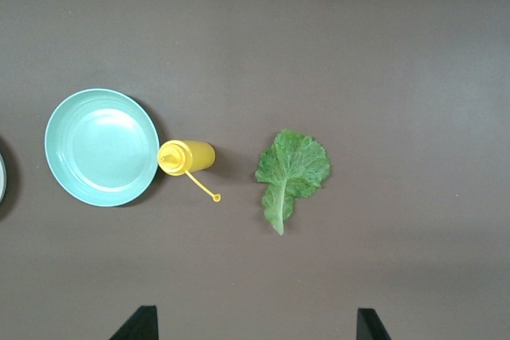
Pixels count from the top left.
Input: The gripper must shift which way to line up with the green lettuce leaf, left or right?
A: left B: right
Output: B
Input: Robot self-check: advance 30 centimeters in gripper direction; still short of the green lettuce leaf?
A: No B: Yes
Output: B
